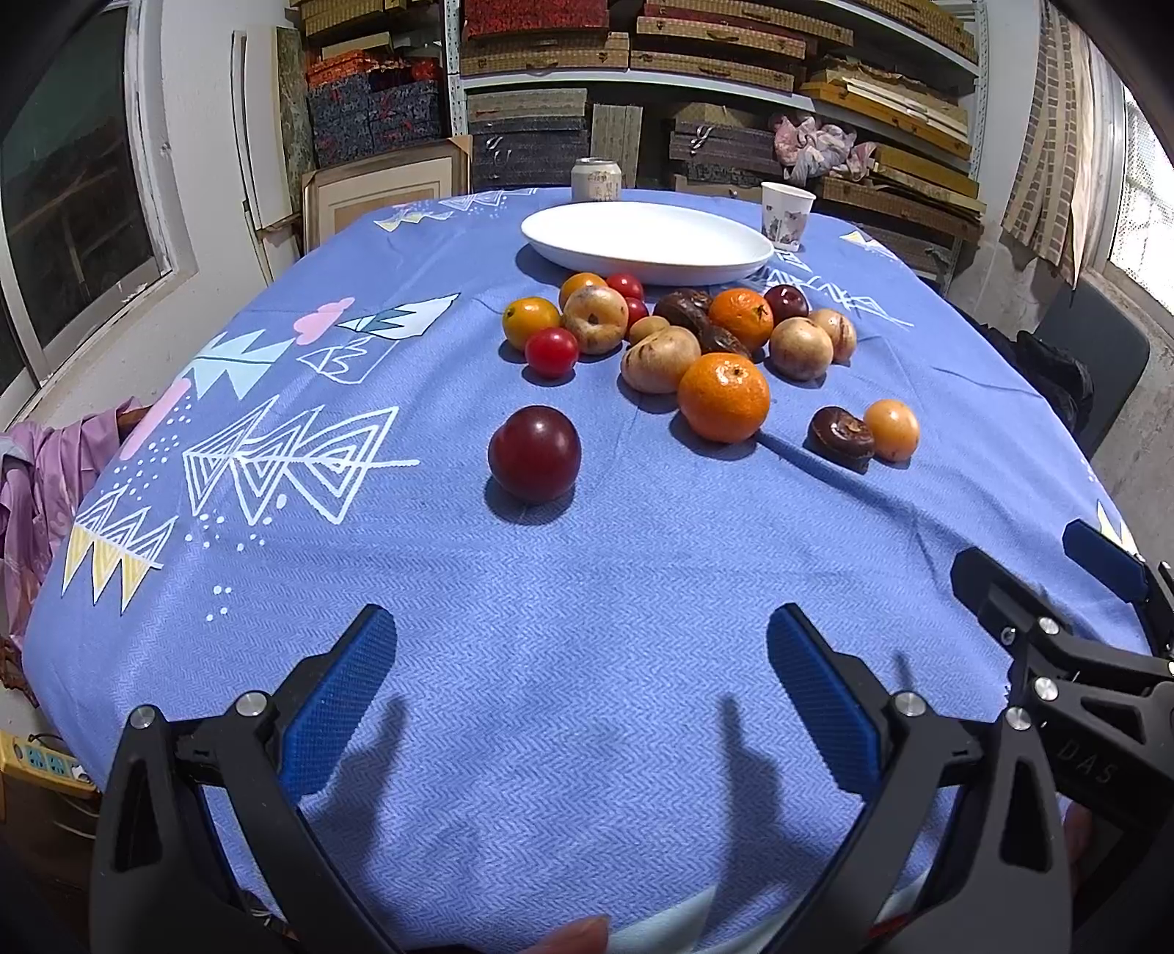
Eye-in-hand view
(1) How wide should I open the fingers to get around the red tomato at (552, 349) in cm? Answer in a sentence.
Solution: Side to side, the width of the red tomato at (552, 349) is about 3.1 centimetres.
(2) What's the distance from my viewpoint to the white plate in cm? Answer in a sentence.
Solution: From the lens, the white plate is about 44.6 centimetres away.
(3) Estimate how far from the lens the small orange fruit at (723, 395) is. [cm] Answer in a sentence.
Solution: The distance between the lens and the small orange fruit at (723, 395) is 20.3 centimetres.
